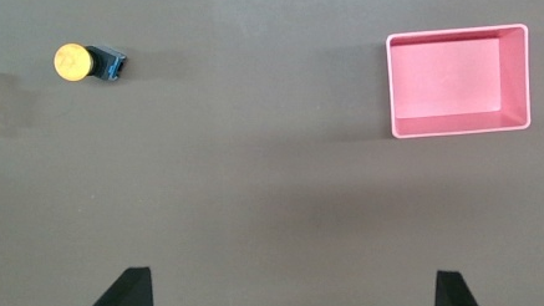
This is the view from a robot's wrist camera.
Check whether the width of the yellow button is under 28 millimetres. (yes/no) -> no
